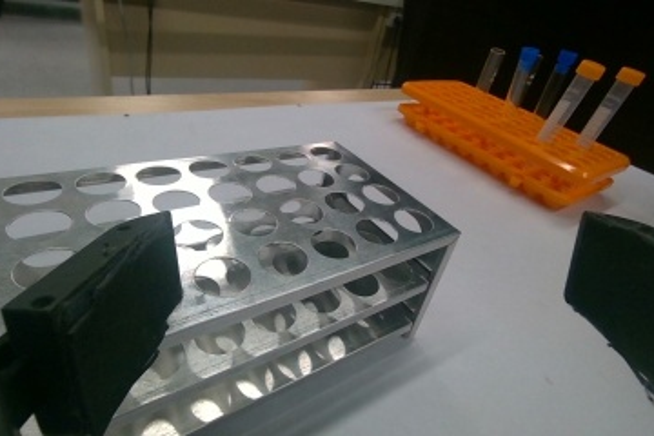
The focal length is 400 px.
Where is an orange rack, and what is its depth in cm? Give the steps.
Position in the image: (476, 124)
Opposite edges: (415, 104), (604, 188)
Apparent span = √((604 - 415)² + (188 - 104)²) = 207 px
True span ≈ 23.1 cm
Depth = focal length · true span / apparent span = 400 · 23.1 / 207 = 44.6 cm
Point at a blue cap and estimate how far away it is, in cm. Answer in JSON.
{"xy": [567, 57], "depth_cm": 39.9}
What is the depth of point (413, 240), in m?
0.17
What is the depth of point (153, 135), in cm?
36.4
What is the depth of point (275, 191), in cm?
18.5
